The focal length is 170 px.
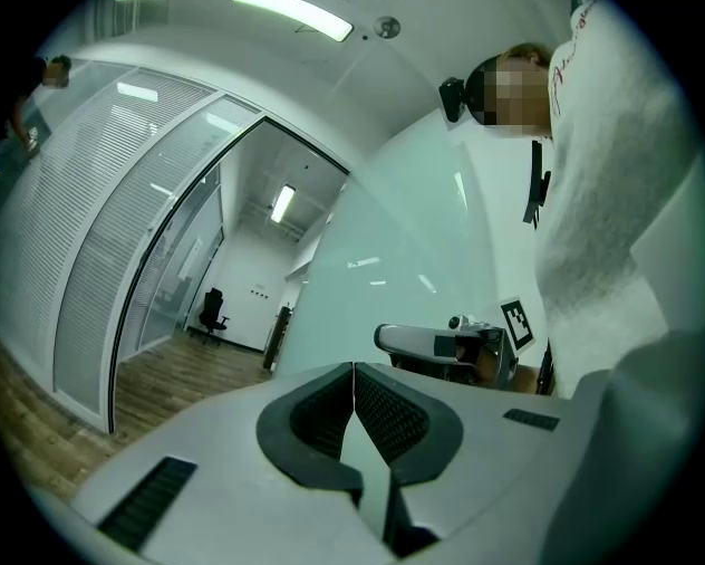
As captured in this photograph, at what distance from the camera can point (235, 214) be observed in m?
3.311

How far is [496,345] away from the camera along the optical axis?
5.54 inches

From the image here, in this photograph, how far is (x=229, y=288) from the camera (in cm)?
363.6

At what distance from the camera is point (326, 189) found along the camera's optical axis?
3.385 m

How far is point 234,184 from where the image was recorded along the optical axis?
2309 mm

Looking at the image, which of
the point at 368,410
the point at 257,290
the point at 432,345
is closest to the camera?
the point at 368,410

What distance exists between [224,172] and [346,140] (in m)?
1.735

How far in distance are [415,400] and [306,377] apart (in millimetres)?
57

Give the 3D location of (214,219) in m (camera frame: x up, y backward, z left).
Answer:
(1.074, -2.309, 2.351)

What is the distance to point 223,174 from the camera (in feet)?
5.663

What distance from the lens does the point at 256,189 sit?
10.776 feet

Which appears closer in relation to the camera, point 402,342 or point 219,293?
point 402,342

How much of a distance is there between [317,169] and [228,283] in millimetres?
3359

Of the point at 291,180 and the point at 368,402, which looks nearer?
the point at 368,402

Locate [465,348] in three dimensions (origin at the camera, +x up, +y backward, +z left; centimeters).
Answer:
(-6.6, -14.3, -11.2)

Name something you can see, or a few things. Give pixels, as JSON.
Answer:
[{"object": "door", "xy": [374, 255]}]

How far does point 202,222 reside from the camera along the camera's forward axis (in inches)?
74.88

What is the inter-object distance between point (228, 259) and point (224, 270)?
295mm
